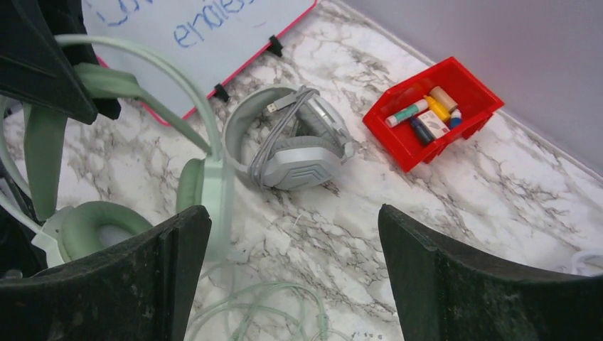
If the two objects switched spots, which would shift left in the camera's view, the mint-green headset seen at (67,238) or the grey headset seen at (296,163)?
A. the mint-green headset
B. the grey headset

B

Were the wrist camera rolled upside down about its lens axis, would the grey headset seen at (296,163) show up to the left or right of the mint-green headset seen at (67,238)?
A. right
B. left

B

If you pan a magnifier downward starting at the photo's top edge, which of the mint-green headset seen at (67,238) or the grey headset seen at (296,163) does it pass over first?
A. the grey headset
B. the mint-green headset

A

